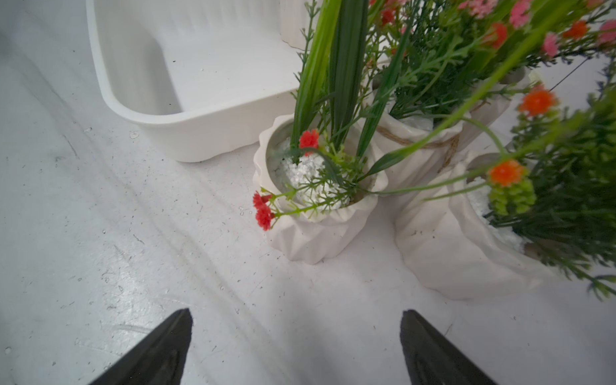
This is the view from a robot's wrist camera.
Which of these is closer to the viewer: the marble table at (89, 237) or the point at (363, 184)? Answer: point at (363, 184)
Find which of the point at (494, 362) and the point at (256, 37) lies farther from the camera. Answer: point at (256, 37)
Tell me the distance between the camera and the point at (35, 235). Measure in centimeters. Digits only. Answer: 17.0
Tell me how far into the scene the point at (113, 207) sits, measured from the camera. Measure in centimeters. Digits only. Answer: 18.9
How far is the point at (233, 77) from me, looking through this camera (centimeters)? Digits only. Answer: 28.4
Guess how far the point at (356, 224) is from the lens. Measure in centimeters. Digits only. Answer: 14.2
What is the direct line distance between the marble table at (89, 237) and the point at (35, 235) (centimeters)? Digits only. Answer: 4.3
